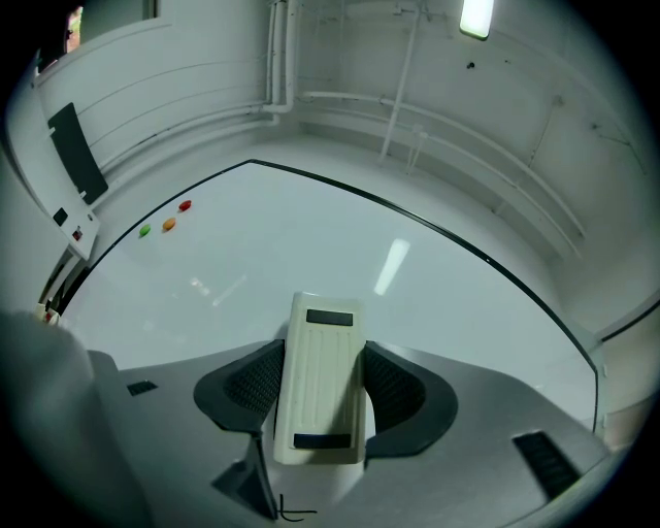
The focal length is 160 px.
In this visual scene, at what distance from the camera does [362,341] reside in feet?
0.300

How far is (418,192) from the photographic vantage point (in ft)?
3.569

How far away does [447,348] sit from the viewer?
0.117m

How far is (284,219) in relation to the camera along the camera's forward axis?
216 millimetres

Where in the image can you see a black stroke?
(306, 512)

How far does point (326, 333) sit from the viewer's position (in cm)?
8.9

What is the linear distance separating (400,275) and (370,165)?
1.481 m

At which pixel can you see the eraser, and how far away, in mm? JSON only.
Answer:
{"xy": [320, 376], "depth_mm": 79}

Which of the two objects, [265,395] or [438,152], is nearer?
[265,395]

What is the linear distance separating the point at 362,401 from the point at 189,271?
8.74 inches

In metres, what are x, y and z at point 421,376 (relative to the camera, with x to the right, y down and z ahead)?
(0.035, 0.044, 0.047)

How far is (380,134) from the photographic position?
1.320 meters

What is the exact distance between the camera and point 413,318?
13.6 centimetres

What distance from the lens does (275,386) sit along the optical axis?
0.254 ft

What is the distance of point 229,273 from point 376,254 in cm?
17.2

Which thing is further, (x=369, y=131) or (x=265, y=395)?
(x=369, y=131)

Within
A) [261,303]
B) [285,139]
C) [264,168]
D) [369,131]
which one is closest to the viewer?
[261,303]

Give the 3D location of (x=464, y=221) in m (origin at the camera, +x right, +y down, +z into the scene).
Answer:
(1.038, -0.325, 0.956)

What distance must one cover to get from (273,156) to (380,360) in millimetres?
1701
